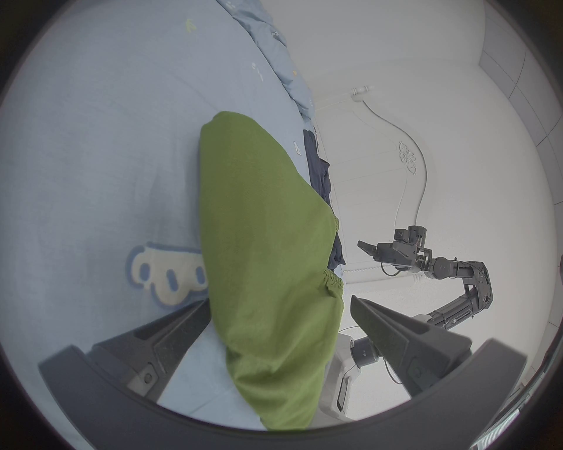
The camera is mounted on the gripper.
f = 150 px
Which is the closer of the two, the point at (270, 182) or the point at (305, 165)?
the point at (270, 182)
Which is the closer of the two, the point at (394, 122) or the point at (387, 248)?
the point at (387, 248)
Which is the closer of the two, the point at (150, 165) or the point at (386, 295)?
the point at (150, 165)
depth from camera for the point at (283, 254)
10.2 cm
